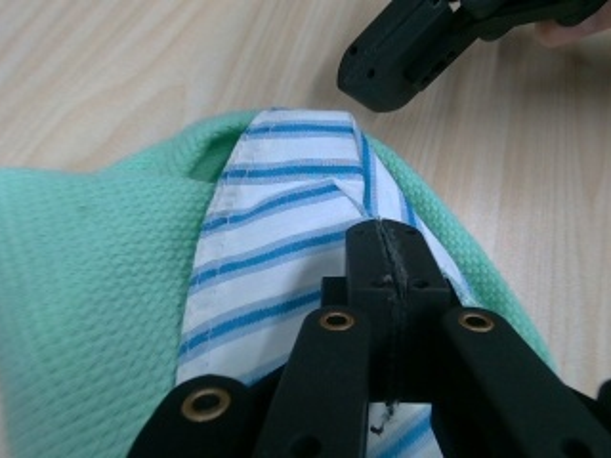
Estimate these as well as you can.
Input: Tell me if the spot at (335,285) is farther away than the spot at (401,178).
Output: Nope.
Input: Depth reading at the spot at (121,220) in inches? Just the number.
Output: 3.9
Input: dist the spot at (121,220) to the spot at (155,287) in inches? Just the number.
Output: 0.7
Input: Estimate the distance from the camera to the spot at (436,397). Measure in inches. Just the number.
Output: 2.9
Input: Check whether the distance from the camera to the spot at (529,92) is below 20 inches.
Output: Yep.
